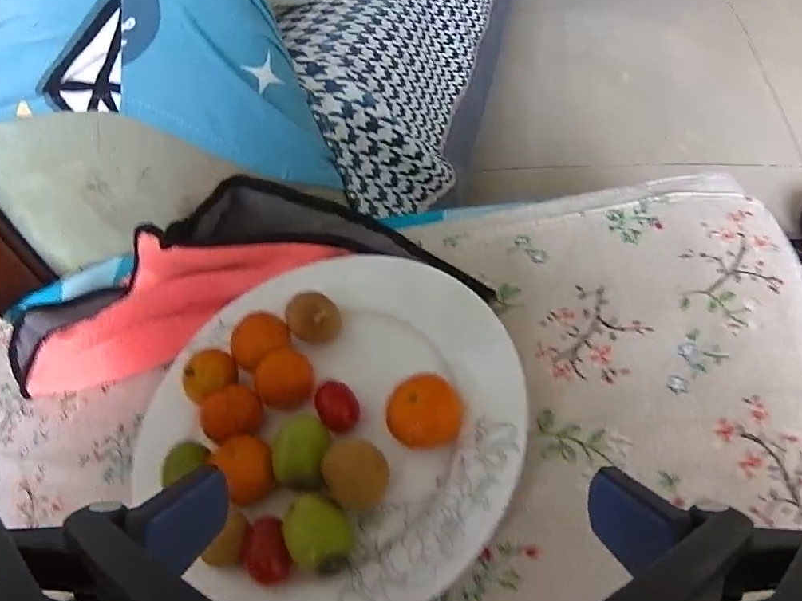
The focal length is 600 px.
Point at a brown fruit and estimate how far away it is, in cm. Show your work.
Position in the image: (356, 467)
Opposite edges: (355, 438), (355, 510)
Apparent span = 510 - 438 = 72 px
Actual span ≈ 3.0 cm
Depth = focal length * actual span / apparent span = 600 * 3.0 / 72 = 25.0 cm
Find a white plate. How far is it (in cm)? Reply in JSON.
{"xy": [408, 316], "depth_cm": 29.6}
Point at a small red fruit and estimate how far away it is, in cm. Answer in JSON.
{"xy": [266, 561], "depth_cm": 23.1}
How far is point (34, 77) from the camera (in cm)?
31.9
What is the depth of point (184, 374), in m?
0.29
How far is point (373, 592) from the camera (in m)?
0.22
